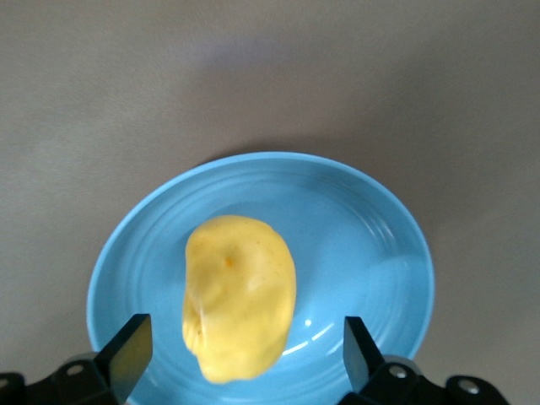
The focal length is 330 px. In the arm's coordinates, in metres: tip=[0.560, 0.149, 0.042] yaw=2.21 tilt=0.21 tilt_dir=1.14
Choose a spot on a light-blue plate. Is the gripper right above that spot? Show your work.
Light-blue plate: at (357, 244)
Going straight down, the gripper lands at: (250, 322)
Offset right in the picture ≈ 0.069 m
Offset up in the picture ≈ 0.020 m
Picture right, in the arm's axes = (cos(yaw), sin(yaw)) = (cos(2.21), sin(2.21)) = (-0.597, 0.803)
Picture up, in the arm's axes = (-sin(yaw), cos(yaw)) = (-0.803, -0.597)
Move = offset right * picture right + offset up * picture up = 0.069 * (-0.597, 0.803) + 0.020 * (-0.803, -0.597) = (-0.057, 0.043) m
Goal = tip + move = (0.560, 0.149) + (-0.057, 0.043) = (0.503, 0.192) m
Distance to move = sqrt((-0.057)^2 + 0.043^2) = 0.071 m
Lined up (within 0.02 m)? 0.071 >= 0.02, so no
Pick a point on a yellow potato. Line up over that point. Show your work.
Yellow potato: at (240, 278)
Going straight down, the gripper lands at: (250, 322)
Offset right in the picture ≈ -0.004 m
Offset up in the picture ≈ 0.023 m
Picture right, in the arm's axes = (cos(yaw), sin(yaw)) = (cos(2.21), sin(2.21)) = (-0.597, 0.803)
Picture up, in the arm's axes = (-sin(yaw), cos(yaw)) = (-0.803, -0.597)
Move = offset right * picture right + offset up * picture up = -0.004 * (-0.597, 0.803) + 0.023 * (-0.803, -0.597) = (-0.016, -0.017) m
Goal = tip + move = (0.560, 0.149) + (-0.016, -0.017) = (0.544, 0.132) m
Distance to move = sqrt((-0.016)^2 + (-0.017)^2) = 0.023 m
Lined up to begin with (within 0.02 m)? 0.023 >= 0.02, so no
